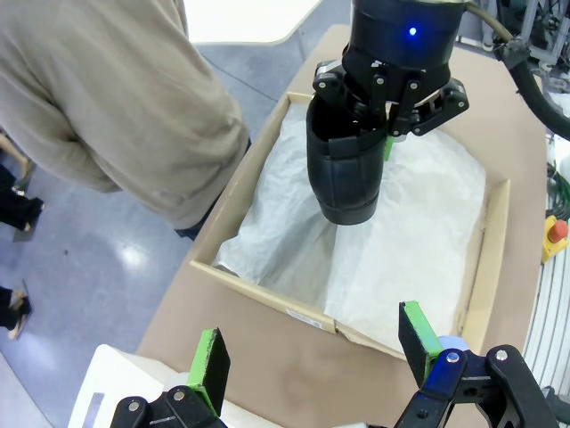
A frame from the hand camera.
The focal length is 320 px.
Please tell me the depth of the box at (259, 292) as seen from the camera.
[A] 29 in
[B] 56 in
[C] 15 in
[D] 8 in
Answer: C
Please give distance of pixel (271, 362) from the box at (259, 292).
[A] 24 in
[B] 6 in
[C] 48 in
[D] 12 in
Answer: B
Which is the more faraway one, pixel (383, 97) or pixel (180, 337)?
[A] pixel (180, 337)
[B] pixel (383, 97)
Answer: A
